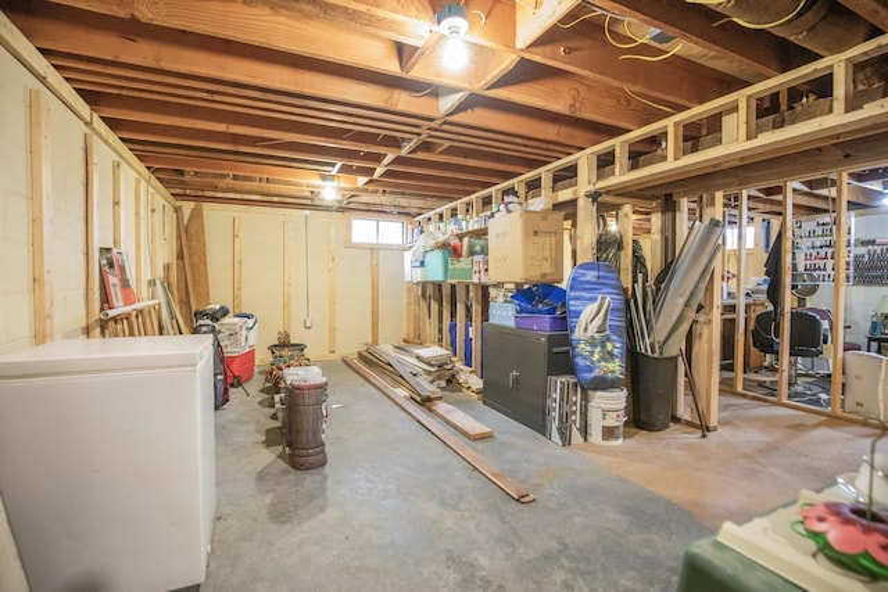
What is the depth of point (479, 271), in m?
4.379
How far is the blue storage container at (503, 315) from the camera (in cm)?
383.4
